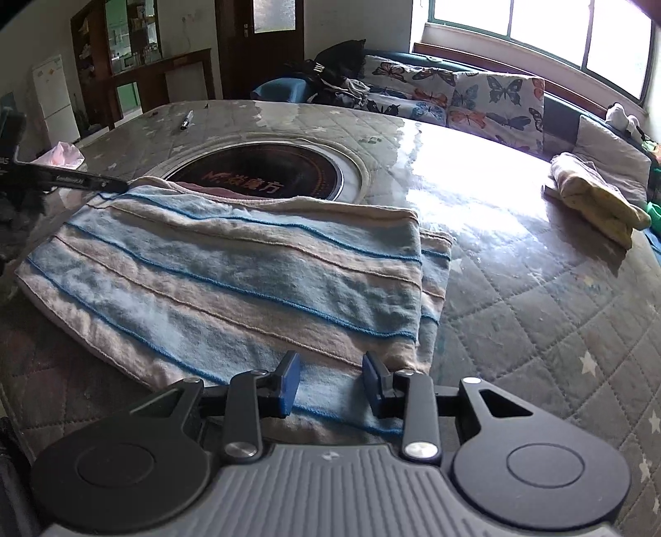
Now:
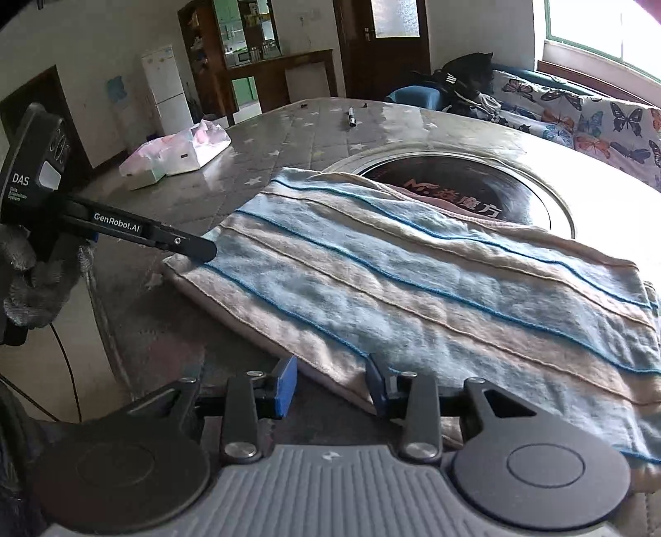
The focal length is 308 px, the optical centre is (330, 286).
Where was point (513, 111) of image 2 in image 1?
[383, 93]
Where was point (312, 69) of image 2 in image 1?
[191, 70]
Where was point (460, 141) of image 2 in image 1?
[275, 127]
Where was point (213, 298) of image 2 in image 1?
[40, 298]
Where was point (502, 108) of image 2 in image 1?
[371, 90]
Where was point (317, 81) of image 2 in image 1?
[196, 81]
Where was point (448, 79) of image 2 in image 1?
[316, 68]
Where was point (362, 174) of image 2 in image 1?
[171, 174]
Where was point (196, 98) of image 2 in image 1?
[82, 108]
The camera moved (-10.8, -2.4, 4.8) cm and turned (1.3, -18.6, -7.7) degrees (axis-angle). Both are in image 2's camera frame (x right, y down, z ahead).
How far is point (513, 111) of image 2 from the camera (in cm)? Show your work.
Match in image 1: (383, 93)
Lens distortion: too large to triangulate
Depth by eye ~ 124.9 cm
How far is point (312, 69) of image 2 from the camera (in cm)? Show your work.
Match in image 1: (191, 70)
Lens distortion: too large to triangulate
Depth by eye ~ 233.5 cm
